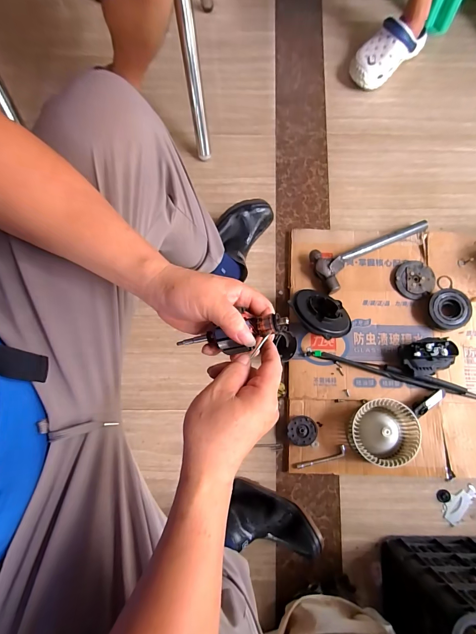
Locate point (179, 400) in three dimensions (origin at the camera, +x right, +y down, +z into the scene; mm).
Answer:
(-138, 219, 733)

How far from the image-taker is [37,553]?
303 mm

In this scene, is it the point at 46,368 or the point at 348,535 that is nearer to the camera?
the point at 46,368

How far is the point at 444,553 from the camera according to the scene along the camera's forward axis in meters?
0.484

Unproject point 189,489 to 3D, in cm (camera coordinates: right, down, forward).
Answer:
(-3.6, 13.4, 21.3)

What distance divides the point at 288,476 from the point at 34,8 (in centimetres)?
171.0

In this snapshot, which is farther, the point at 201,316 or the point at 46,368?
the point at 46,368

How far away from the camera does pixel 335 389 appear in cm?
68.1

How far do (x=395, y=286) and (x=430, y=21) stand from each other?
2.972ft

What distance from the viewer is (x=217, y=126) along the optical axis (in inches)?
39.60

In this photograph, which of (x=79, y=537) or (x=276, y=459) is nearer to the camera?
(x=79, y=537)

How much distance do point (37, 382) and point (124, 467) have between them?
142 mm

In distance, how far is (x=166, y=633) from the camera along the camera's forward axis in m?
0.172

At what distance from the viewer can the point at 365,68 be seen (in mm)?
949

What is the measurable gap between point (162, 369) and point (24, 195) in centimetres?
52.6

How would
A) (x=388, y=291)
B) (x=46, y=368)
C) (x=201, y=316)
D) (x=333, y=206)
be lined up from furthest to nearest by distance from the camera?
(x=333, y=206) → (x=388, y=291) → (x=46, y=368) → (x=201, y=316)

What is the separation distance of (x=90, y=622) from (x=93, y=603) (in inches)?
0.56

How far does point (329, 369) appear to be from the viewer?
701 mm

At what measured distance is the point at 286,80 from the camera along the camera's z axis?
1055mm

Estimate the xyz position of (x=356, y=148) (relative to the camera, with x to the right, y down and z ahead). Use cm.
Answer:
(36.2, -48.1, 92.8)

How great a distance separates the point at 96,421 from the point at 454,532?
769 millimetres

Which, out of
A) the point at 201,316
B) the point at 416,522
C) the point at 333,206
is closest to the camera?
the point at 201,316

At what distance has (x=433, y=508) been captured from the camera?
1.884 feet
